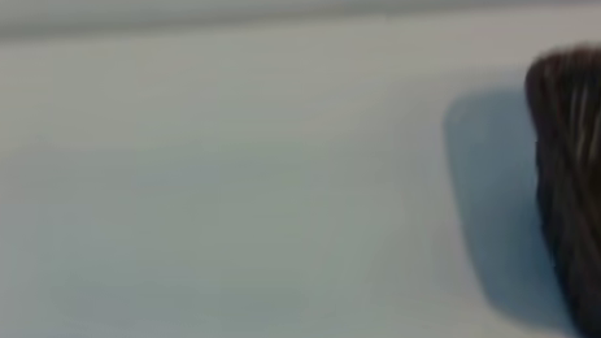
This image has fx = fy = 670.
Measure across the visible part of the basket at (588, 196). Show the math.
Real size: about 17.7 cm
Edges: (579, 47), (579, 329)
Size in pixels = 329 - 47 = 282 px
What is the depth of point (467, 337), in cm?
40.0
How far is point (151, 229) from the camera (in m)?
0.437
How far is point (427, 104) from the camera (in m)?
0.502
